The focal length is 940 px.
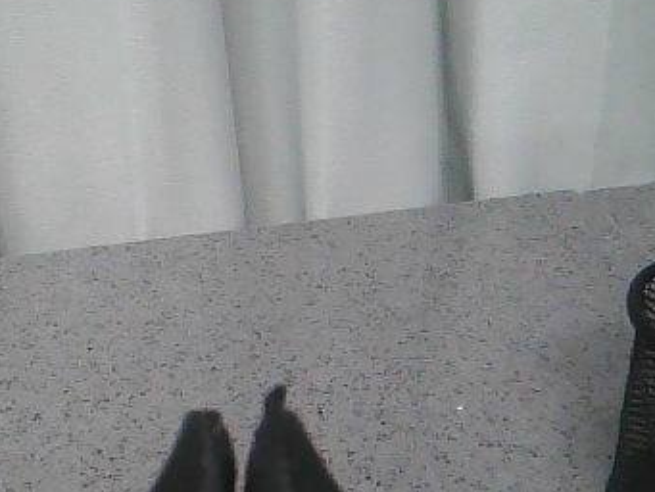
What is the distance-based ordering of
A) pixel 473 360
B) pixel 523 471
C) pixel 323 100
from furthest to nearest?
pixel 323 100, pixel 473 360, pixel 523 471

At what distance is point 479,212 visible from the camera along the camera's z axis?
0.622m

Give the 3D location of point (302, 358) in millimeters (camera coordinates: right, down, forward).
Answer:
(-13, 57, 484)

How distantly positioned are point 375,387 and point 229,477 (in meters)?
0.374

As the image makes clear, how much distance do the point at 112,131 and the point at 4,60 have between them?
7.5cm

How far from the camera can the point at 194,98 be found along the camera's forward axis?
0.545m

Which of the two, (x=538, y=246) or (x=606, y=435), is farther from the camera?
(x=538, y=246)

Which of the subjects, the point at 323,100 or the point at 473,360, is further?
the point at 323,100

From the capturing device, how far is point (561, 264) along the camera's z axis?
0.566 metres

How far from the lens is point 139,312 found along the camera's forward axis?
0.521 metres

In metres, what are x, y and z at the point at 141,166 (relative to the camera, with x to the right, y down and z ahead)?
(-0.112, -0.048, 0.560)

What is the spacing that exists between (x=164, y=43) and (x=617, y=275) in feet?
0.938

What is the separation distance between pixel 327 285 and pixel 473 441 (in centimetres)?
14.6

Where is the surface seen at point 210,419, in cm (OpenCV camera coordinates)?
(-1.3, 2.0, 10.9)

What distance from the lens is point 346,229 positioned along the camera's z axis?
603mm

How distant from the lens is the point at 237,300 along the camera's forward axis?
532 millimetres

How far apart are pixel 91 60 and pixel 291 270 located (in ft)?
0.556

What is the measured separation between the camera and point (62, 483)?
405 mm

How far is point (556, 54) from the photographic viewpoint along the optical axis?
0.595 m

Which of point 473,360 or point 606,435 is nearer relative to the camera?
point 606,435

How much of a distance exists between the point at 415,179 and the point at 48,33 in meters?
0.249

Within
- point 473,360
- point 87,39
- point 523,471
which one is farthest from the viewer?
point 87,39

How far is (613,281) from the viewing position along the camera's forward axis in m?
0.549
